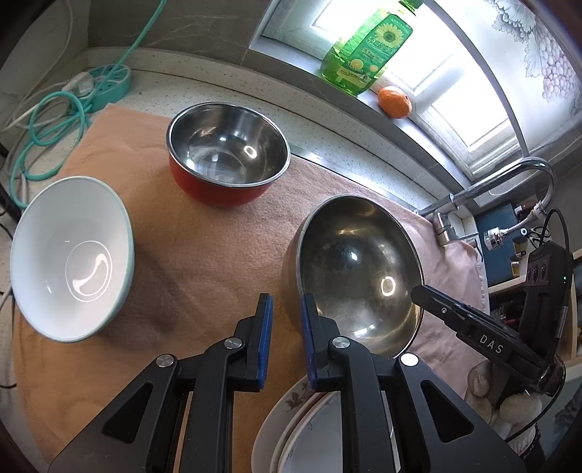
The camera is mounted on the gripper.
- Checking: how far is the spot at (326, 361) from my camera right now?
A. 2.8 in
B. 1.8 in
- A
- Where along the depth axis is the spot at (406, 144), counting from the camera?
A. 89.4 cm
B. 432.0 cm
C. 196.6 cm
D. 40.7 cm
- D
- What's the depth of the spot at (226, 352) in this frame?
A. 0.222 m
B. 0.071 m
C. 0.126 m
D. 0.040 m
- B
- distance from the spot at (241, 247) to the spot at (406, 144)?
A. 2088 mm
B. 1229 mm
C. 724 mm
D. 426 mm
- D
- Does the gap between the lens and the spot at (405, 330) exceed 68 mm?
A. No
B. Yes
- B
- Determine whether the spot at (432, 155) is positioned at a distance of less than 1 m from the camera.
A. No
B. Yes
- B
